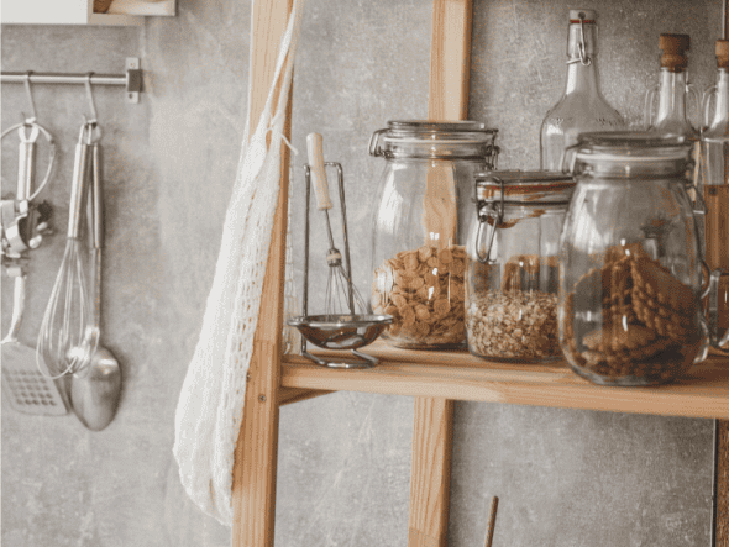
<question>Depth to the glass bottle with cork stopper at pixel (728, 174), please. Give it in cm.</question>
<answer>166.7</answer>
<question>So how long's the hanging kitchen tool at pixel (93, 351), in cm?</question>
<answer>30.1</answer>
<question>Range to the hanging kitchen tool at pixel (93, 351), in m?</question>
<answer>2.013</answer>
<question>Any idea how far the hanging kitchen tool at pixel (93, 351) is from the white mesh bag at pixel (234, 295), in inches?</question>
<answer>19.3</answer>
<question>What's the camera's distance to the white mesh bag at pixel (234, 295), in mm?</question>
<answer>1571</answer>
